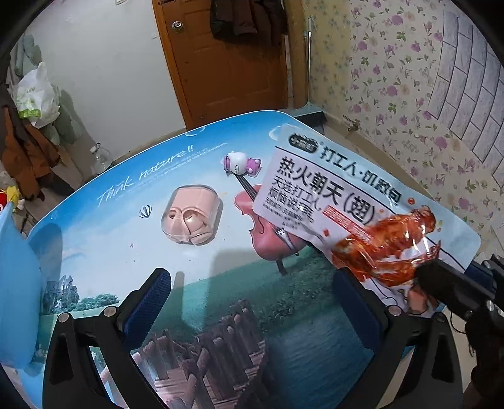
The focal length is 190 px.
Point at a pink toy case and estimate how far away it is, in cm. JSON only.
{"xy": [190, 218], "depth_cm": 12.3}
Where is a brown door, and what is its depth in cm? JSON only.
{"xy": [220, 63], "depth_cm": 102.1}
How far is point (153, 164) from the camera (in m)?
0.220
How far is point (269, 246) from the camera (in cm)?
12.9
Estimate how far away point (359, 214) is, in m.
0.096
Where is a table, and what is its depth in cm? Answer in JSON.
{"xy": [157, 173], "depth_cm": 20.5}
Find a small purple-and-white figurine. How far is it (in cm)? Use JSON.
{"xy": [241, 163], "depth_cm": 16.7}
